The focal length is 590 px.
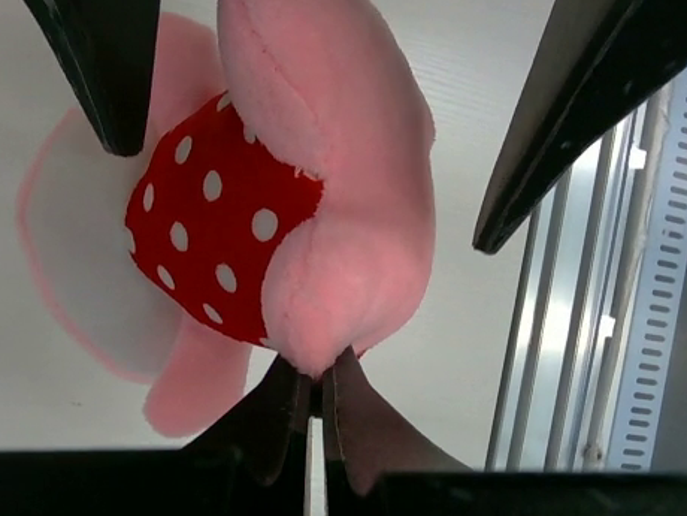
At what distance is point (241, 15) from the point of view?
0.110 m

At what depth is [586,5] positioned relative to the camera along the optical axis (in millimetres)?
98

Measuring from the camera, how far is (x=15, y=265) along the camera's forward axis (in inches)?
12.71

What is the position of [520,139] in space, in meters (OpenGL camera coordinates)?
(0.035, 0.023, -0.118)

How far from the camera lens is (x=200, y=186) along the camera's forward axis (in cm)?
14.8

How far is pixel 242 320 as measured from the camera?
0.502 feet

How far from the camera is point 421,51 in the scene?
1.269 ft

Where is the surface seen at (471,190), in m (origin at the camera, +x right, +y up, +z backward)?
(0.085, 0.045, -0.398)

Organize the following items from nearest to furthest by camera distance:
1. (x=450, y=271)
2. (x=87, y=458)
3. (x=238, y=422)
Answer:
(x=87, y=458) → (x=238, y=422) → (x=450, y=271)

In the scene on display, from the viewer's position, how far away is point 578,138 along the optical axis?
104 millimetres

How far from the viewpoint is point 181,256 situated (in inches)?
6.24

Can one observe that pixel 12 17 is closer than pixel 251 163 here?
No

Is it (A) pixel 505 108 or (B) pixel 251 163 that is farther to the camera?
(A) pixel 505 108

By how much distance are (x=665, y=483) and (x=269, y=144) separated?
106mm

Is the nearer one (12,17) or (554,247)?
(12,17)

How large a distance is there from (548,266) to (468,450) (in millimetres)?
139

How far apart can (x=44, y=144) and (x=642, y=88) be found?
12.38 inches

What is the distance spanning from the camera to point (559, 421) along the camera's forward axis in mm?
418

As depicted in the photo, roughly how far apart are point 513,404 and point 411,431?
13.79 inches

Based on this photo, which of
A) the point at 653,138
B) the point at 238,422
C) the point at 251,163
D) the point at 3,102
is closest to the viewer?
the point at 238,422

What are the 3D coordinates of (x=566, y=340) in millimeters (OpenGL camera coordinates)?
(158, -58, -419)

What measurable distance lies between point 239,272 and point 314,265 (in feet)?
0.107

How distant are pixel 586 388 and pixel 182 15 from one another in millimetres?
366
